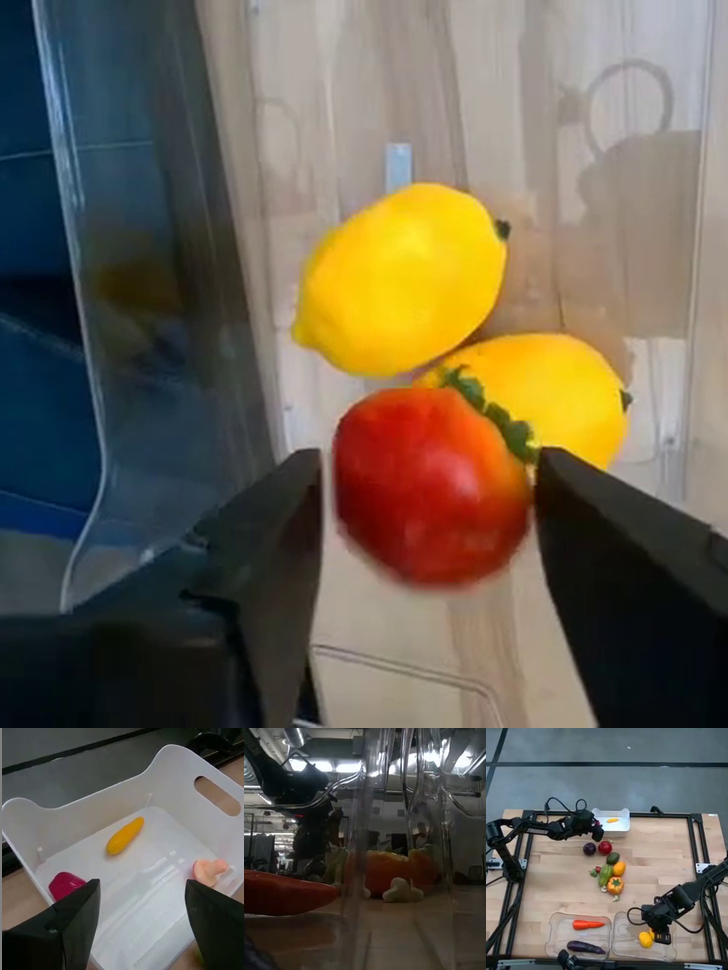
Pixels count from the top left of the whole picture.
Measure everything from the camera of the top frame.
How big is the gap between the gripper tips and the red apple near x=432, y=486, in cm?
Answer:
2 cm
